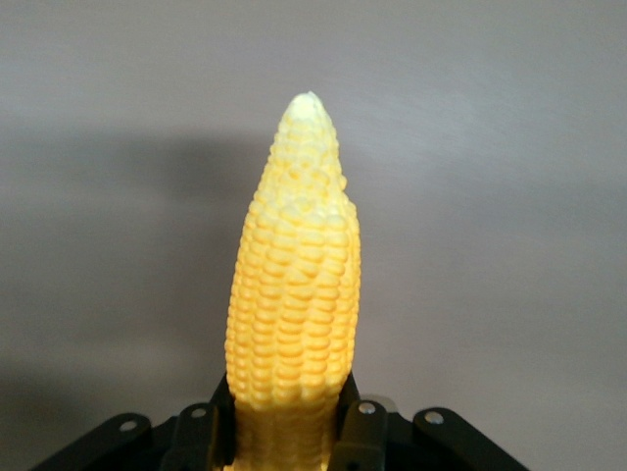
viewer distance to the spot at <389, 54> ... 21 cm
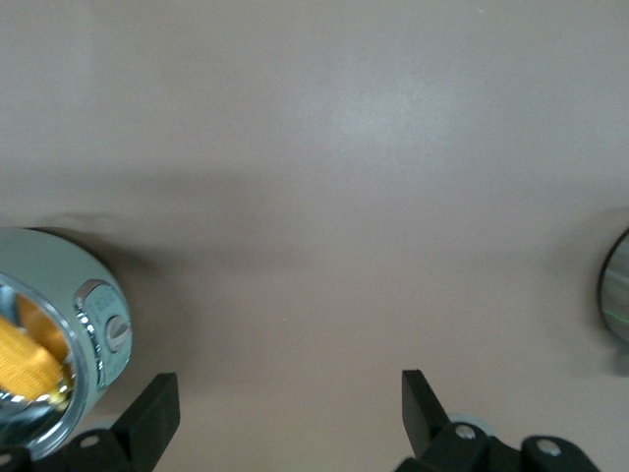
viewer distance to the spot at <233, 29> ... 44 cm
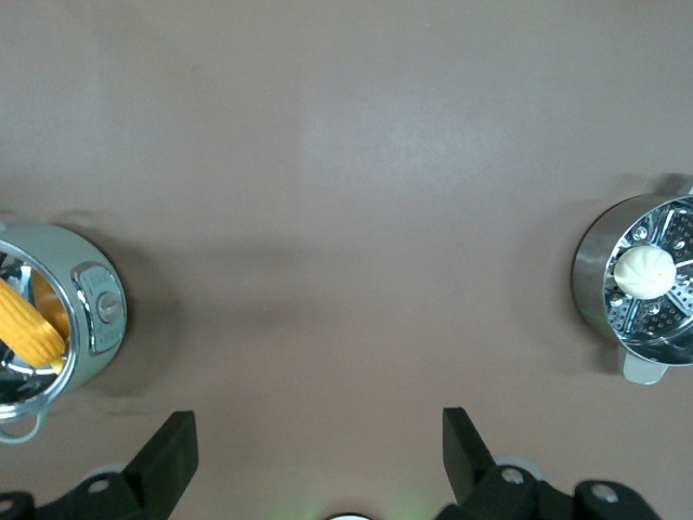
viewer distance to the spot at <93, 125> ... 58 cm
